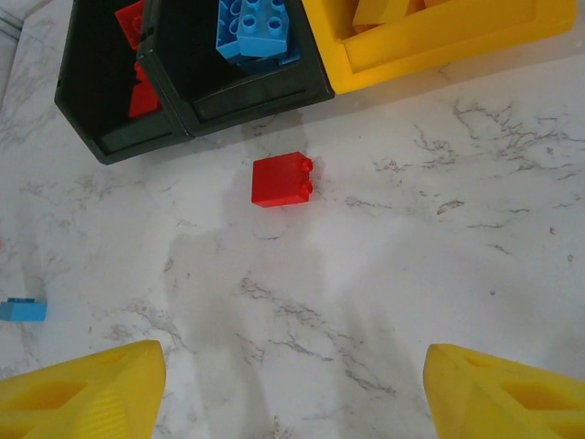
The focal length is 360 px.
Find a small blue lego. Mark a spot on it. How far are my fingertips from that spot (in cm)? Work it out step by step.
Where the fingertips would meet: at (294, 361), depth: about 9.3 cm
Small blue lego: at (16, 310), depth: about 36.8 cm
Ahead = object depth - fingertip depth = 36.8 - 9.3 = 27.5 cm
Right of the fingertips: about -28.5 cm
Down from the fingertips: about 5.5 cm
Distance = sqrt(ahead^2 + right^2 + down^2) = sqrt(27.5^2 + (-28.5)^2 + 5.5^2) = 40.0 cm
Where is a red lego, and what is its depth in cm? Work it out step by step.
Pixel: (281, 182)
Opposite edges: (253, 183), (309, 176)
Size in pixels = sqrt((309 - 253)^2 + (183 - 176)^2) = 56 px
Physical size: about 4.1 cm
Depth = focal length * physical size / size in pixels = 360 * 4.1 / 56 = 26.4 cm
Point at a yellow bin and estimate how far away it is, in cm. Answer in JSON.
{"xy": [455, 29], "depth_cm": 18.0}
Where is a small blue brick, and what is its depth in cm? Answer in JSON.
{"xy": [262, 29], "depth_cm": 22.1}
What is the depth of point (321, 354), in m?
0.220
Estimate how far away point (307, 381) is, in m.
0.220
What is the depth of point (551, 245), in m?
0.172
